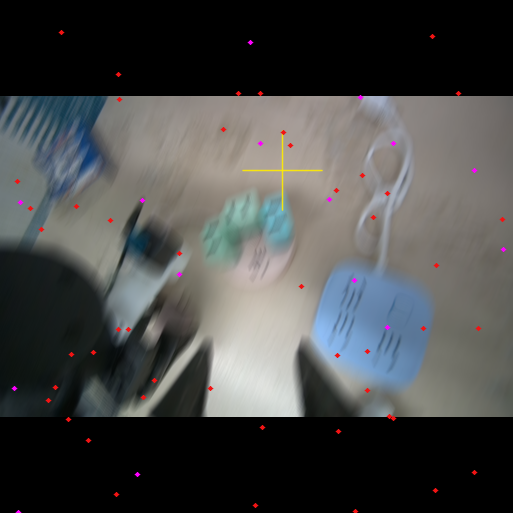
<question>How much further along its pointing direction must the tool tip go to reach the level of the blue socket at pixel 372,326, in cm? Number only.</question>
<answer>6.8</answer>
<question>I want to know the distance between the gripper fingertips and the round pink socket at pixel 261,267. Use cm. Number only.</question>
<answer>13.6</answer>
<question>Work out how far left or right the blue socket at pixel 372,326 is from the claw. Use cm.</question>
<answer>12.0 right</answer>
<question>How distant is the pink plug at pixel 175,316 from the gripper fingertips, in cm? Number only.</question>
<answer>18.7</answer>
